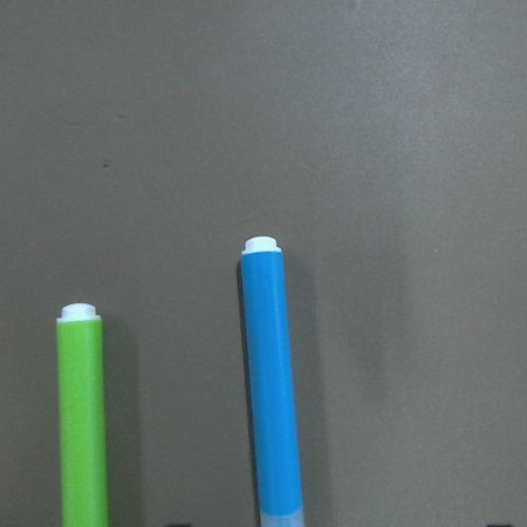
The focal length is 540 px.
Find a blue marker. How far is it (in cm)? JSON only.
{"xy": [269, 360], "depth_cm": 19.6}
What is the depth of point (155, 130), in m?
0.219
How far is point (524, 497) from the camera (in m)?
0.203
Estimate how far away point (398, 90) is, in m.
0.223
